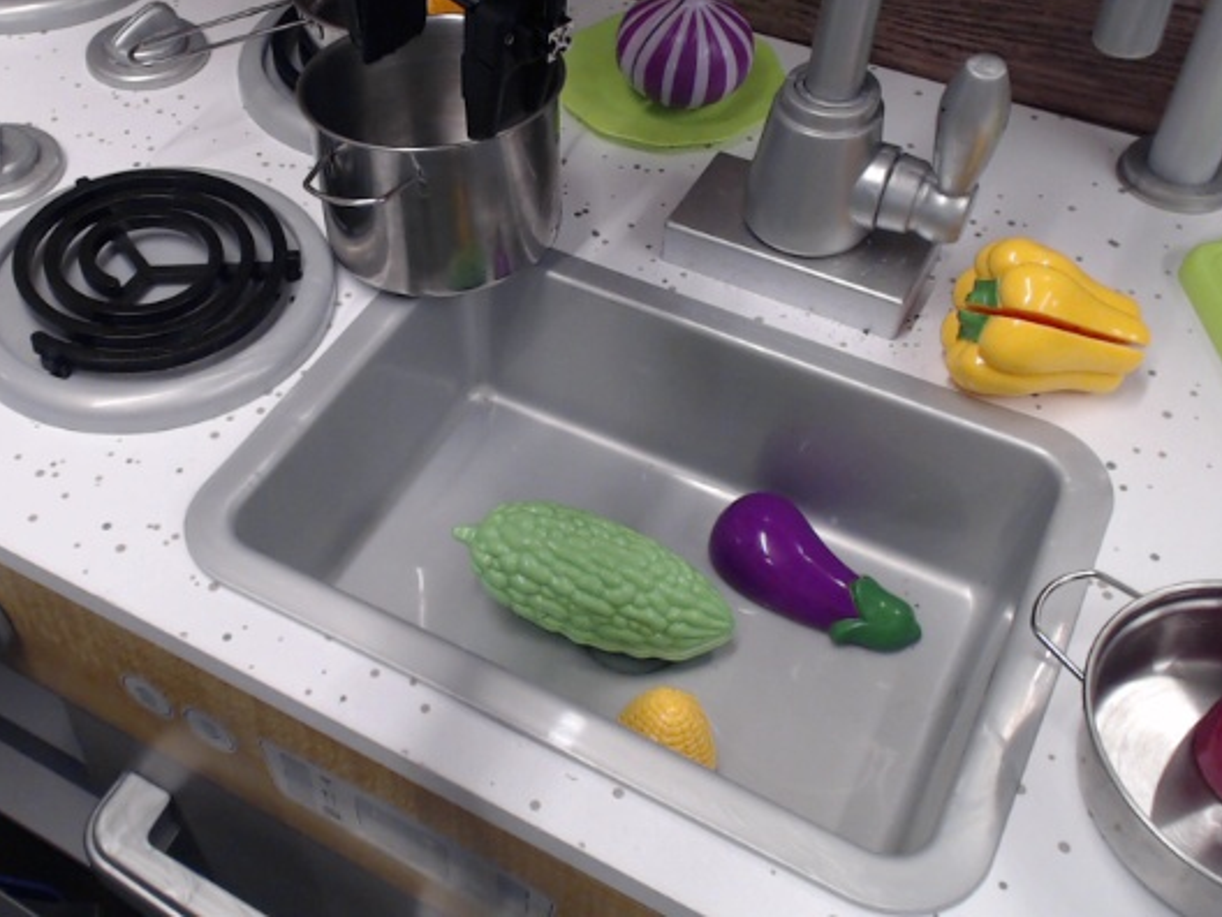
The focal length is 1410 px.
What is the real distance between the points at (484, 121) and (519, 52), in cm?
2.9
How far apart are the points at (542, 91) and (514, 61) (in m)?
0.030
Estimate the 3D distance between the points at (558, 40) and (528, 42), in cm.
0.9
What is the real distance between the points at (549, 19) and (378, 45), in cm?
8.8
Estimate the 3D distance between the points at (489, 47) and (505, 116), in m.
0.036
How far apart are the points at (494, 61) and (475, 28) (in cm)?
1.1
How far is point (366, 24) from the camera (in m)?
0.456
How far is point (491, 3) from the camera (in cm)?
40.0
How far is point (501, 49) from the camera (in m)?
0.402
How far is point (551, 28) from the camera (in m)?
0.398
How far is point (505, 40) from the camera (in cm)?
40.0
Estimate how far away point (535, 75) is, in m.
0.435
